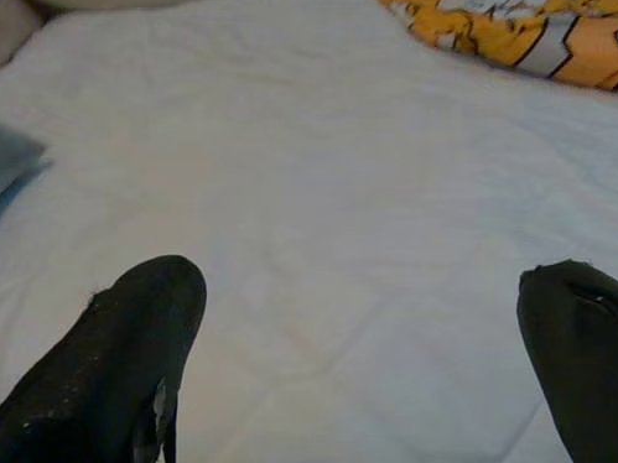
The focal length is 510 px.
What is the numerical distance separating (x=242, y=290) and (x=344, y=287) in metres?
0.084

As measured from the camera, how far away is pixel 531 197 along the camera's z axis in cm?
47.7

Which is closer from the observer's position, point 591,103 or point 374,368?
point 374,368

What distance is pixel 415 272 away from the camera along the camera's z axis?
414 millimetres

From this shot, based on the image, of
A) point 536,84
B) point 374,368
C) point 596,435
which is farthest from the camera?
point 536,84

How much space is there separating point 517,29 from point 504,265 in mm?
421

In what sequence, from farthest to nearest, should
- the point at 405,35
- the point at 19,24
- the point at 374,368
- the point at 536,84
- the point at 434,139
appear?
1. the point at 19,24
2. the point at 405,35
3. the point at 536,84
4. the point at 434,139
5. the point at 374,368

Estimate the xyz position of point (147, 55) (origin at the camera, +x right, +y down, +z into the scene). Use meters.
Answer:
(-0.278, -0.304, 0.887)

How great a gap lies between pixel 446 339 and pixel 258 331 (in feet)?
0.457

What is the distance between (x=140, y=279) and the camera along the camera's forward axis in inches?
3.51

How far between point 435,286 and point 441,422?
111mm

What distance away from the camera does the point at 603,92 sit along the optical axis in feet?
2.062

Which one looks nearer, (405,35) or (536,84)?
(536,84)

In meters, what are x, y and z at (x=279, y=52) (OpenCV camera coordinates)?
(-0.049, -0.296, 0.847)

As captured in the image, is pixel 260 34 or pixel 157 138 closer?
pixel 157 138

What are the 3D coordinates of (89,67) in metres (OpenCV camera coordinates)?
(-0.369, -0.276, 0.867)

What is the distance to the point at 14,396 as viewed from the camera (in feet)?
0.202

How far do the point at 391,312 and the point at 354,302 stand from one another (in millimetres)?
30

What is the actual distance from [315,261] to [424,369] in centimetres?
13.4

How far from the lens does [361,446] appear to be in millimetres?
320

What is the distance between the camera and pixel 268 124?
646 millimetres

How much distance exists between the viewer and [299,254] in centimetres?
44.5

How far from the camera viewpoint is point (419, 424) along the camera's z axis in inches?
12.87
